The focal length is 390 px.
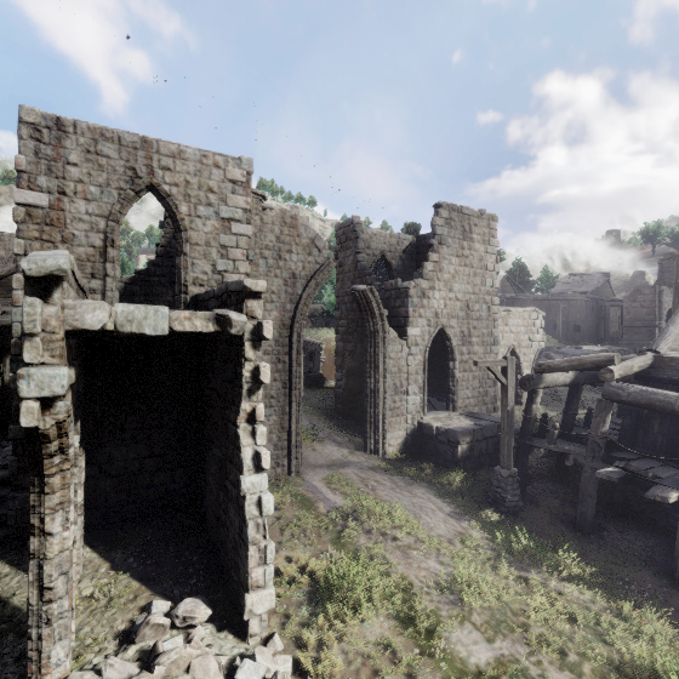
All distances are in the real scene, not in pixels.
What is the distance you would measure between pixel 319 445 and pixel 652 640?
36.5ft

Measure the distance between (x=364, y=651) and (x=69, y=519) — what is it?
553cm

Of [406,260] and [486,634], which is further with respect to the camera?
[406,260]

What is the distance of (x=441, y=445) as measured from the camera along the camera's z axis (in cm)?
1567

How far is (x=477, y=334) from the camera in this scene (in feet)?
62.1

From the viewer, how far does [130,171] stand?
10.6 m

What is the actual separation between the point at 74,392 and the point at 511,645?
9.31m

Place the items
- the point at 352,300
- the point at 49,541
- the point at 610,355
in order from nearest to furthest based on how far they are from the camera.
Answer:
1. the point at 49,541
2. the point at 610,355
3. the point at 352,300

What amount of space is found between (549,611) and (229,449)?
7.47 meters

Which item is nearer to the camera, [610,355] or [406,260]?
[610,355]

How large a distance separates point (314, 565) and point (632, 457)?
9630mm

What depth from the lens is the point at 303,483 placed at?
43.1ft

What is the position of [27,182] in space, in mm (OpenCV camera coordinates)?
(-7836, -3947, 9487)

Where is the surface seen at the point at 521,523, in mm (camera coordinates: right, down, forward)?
(5409, 5434, 11787)

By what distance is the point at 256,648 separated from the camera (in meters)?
6.52

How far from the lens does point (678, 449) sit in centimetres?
1153

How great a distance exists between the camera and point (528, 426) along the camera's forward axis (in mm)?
13418

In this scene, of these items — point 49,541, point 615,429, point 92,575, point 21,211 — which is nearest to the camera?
point 49,541

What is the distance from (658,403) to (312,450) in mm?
11273

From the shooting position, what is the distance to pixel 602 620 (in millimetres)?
8158

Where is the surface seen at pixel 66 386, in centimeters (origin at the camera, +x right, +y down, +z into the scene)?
(-366, 62, 515)

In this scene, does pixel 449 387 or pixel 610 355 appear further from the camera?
pixel 449 387

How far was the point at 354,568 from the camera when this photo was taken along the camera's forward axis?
8952 millimetres
